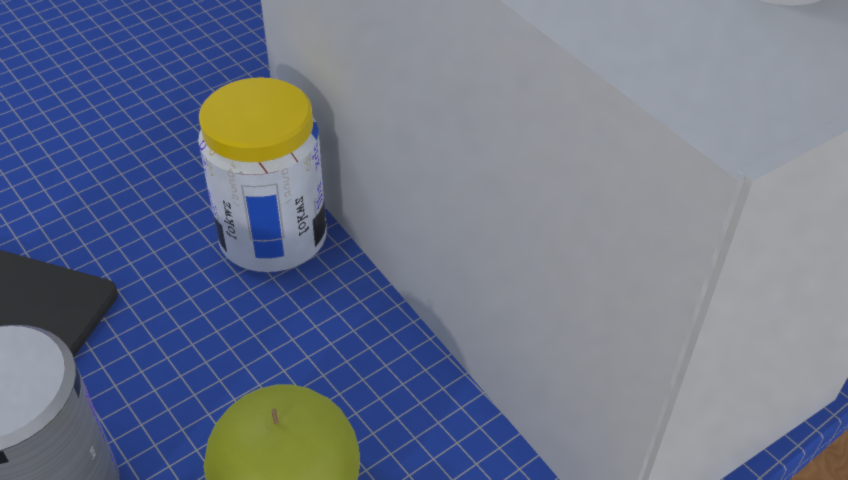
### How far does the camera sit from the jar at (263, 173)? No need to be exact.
Maybe 58 cm.

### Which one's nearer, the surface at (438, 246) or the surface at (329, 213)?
The surface at (438, 246) is the nearer one.

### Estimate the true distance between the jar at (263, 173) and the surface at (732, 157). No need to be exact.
Close to 32 cm.

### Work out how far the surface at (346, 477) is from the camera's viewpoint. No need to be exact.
Its depth is about 48 cm.

